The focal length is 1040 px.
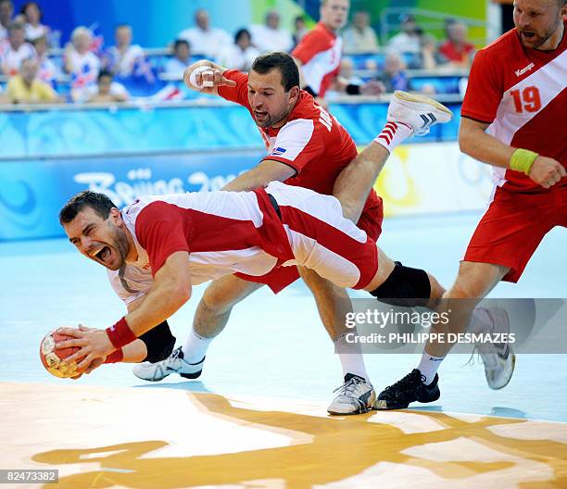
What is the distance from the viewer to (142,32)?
814 inches

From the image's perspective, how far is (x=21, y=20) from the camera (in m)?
16.0

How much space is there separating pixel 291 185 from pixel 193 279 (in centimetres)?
81

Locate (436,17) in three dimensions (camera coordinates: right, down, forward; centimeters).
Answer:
(345, -512, 2342)

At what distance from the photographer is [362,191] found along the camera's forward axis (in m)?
5.67

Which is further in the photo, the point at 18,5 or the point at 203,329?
the point at 18,5

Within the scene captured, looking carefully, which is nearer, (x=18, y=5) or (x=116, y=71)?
(x=116, y=71)

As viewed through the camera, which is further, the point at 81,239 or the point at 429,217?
the point at 429,217

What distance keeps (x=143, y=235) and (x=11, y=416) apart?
1221mm

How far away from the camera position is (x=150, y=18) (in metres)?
20.8

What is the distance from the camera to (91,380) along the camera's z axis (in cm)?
600

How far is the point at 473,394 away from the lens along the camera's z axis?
5496 mm

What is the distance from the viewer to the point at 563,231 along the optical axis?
13641 mm

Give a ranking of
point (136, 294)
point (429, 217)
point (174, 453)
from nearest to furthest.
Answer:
point (174, 453) → point (136, 294) → point (429, 217)

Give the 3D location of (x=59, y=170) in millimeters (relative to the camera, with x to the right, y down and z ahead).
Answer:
(-2811, -925, 13078)

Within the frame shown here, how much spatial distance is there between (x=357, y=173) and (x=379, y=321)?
3.25 ft

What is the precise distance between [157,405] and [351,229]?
4.37 ft

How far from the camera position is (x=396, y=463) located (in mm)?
4168

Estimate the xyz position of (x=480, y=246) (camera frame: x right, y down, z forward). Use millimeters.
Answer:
(982, 12, 5191)

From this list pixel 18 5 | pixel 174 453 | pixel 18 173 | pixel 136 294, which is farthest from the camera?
pixel 18 5

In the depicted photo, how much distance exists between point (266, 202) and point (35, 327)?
317 centimetres

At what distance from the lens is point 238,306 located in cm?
859

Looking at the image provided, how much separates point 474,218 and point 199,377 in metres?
9.82
